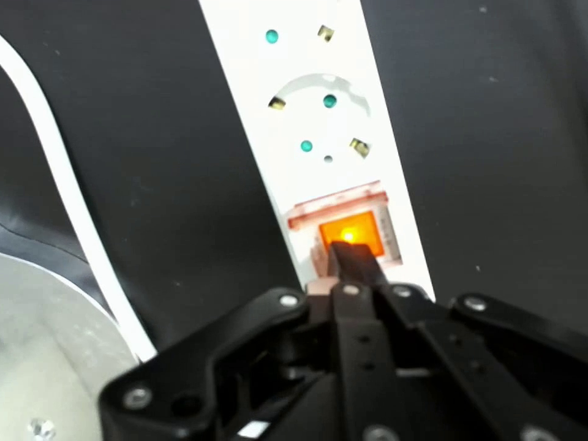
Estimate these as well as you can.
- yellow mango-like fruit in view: no
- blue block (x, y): blue block not found
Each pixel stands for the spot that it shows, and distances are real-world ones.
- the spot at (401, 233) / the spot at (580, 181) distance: 78 millimetres
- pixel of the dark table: (176, 153)
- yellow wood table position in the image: no yellow wood table in view
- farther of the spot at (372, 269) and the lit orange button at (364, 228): the lit orange button at (364, 228)
